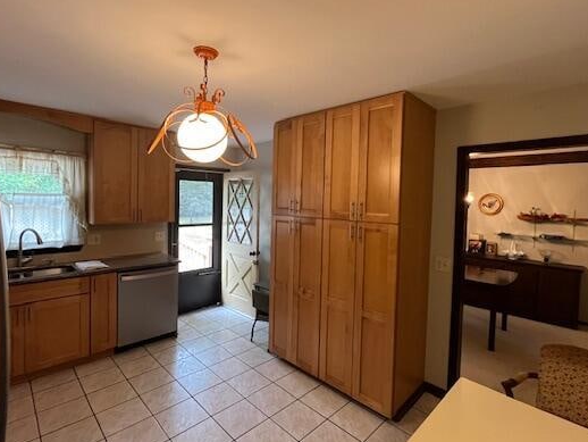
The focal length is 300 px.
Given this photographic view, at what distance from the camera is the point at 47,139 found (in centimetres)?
300

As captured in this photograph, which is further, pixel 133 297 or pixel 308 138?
pixel 133 297

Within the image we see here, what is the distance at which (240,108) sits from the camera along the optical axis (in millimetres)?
2680

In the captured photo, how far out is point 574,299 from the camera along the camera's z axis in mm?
4056

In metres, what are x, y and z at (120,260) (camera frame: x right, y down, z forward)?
(-1.93, 0.43, 3.43)

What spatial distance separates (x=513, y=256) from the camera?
466 centimetres

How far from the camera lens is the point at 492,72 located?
5.88 feet

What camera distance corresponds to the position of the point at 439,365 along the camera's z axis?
2.58m

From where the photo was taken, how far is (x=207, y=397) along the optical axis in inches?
98.8

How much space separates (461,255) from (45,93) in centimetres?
359

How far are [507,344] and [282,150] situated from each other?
138 inches

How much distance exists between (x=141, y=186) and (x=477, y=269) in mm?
4385

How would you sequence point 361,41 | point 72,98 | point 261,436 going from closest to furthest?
point 361,41
point 261,436
point 72,98

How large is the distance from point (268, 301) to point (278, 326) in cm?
42

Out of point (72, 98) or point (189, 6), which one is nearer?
point (189, 6)

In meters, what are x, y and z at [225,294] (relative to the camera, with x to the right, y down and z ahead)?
(-1.02, 1.09, 4.57)

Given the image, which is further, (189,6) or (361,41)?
(361,41)

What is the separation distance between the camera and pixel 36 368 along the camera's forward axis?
8.77ft

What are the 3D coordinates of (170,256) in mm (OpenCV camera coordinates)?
(-1609, 449, 4003)

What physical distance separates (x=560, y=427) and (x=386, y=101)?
1.98 meters

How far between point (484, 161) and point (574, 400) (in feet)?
13.2

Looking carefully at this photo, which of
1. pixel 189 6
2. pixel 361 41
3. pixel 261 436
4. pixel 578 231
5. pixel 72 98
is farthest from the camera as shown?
pixel 578 231

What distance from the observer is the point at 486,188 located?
506 centimetres
